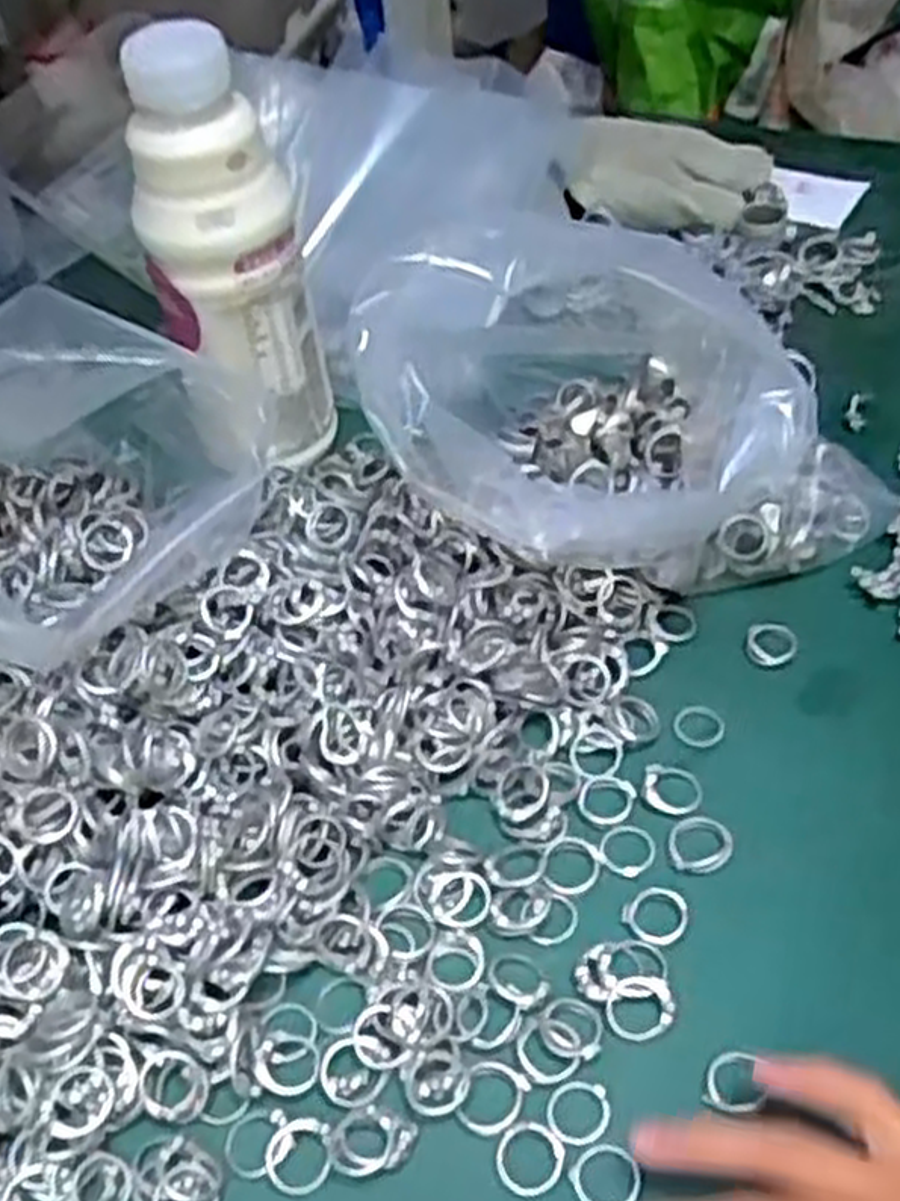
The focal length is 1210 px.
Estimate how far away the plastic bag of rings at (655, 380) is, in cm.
49.1
